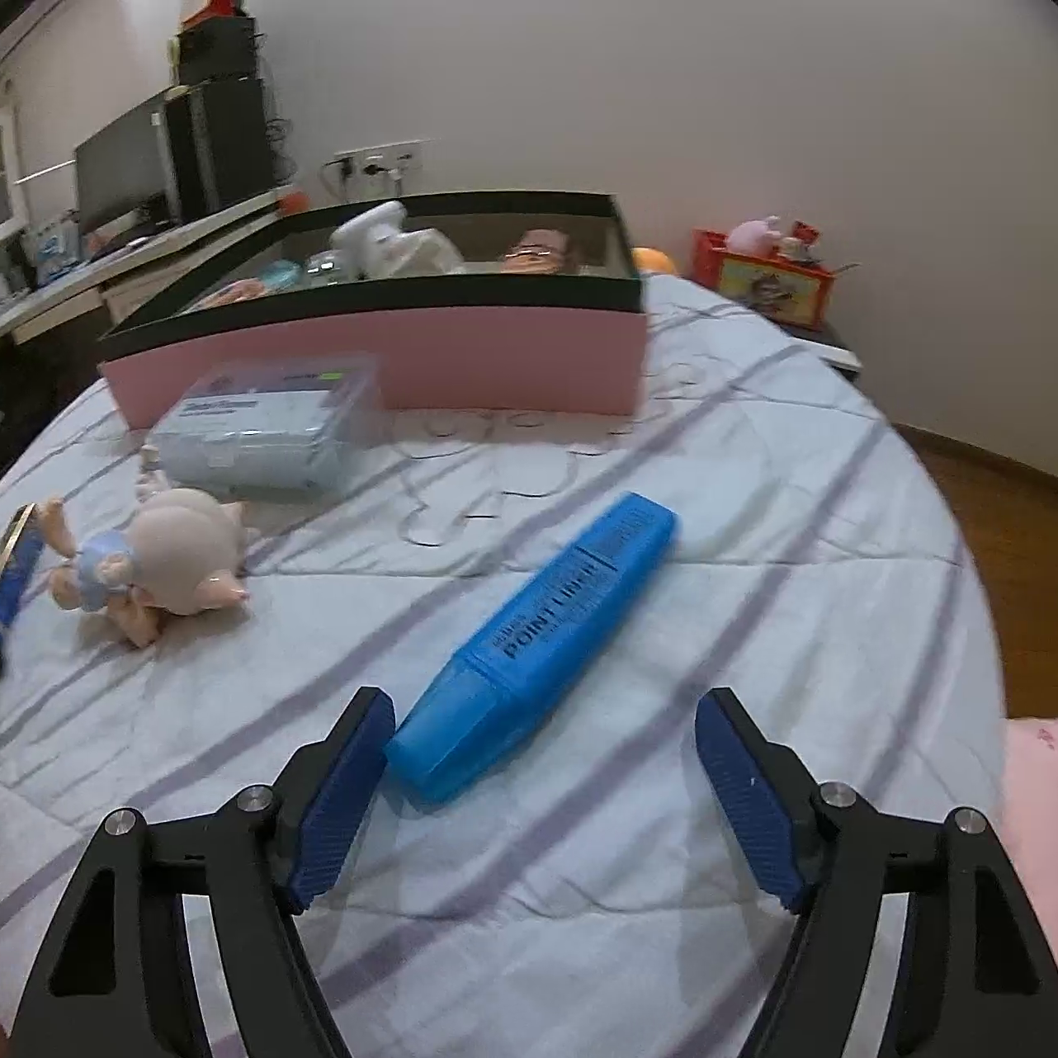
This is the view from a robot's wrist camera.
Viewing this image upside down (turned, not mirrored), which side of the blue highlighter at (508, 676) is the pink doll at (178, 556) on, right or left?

right

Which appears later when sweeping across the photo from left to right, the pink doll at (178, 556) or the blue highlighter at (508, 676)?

the blue highlighter

